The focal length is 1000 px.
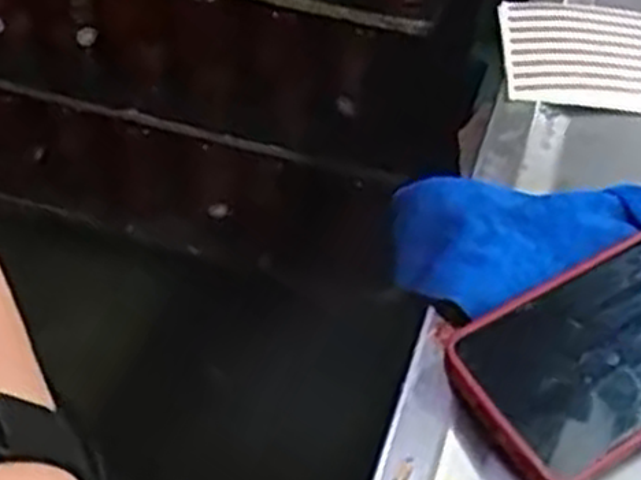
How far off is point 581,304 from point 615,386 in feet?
0.14

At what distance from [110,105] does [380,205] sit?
1.154ft

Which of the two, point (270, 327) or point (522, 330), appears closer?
point (522, 330)

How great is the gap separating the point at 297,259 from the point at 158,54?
31.9 cm

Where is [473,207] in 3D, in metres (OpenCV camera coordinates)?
(0.076, -0.016, 0.493)

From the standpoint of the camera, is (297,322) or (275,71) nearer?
(275,71)

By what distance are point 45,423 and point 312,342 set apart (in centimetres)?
96.9

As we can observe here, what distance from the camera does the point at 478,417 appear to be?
42.1 cm

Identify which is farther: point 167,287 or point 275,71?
point 167,287

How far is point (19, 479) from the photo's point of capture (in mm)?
310

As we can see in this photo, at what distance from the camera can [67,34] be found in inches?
47.63

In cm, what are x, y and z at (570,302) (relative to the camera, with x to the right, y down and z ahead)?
(11.4, 2.9, 45.3)

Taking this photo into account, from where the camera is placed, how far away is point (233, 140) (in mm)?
1185

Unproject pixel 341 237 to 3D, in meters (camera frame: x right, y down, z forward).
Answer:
(0.027, -0.004, 1.260)

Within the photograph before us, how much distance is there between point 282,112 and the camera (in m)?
1.16

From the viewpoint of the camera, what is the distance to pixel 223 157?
1289 millimetres

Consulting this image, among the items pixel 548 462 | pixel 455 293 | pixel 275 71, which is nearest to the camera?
pixel 548 462

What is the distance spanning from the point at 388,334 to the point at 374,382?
6.3cm

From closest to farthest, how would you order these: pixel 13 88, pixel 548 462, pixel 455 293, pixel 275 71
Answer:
1. pixel 548 462
2. pixel 455 293
3. pixel 275 71
4. pixel 13 88

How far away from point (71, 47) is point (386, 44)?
408mm

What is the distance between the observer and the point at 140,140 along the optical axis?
4.278ft

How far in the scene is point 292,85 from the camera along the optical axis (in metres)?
1.13

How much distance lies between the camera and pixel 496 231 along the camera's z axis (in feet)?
1.58
